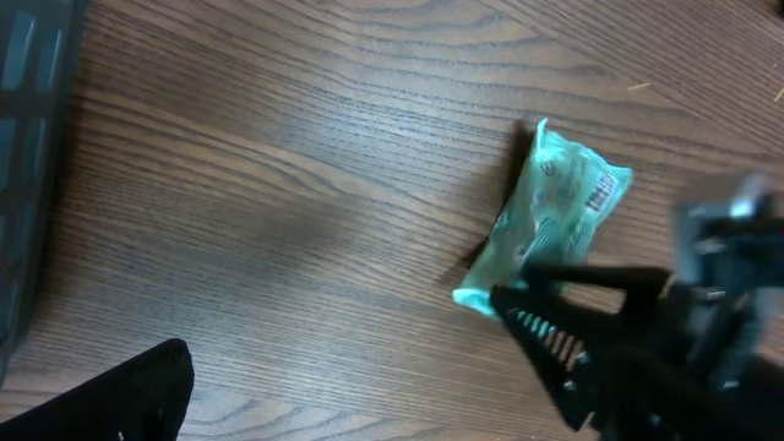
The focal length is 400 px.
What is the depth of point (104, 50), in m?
0.200
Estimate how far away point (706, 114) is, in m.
0.294
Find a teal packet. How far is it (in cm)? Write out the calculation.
Pixel: (545, 208)
Edges: (501, 210), (586, 253)
Apparent size = √((586 − 501)² + (253 − 210)²) = 95 px
Actual size ≈ 5.9 cm
Distance from the camera = focal length × actual size ÷ apparent size = 400 × 5.9 ÷ 95 = 24.8 cm
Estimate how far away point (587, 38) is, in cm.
25.9
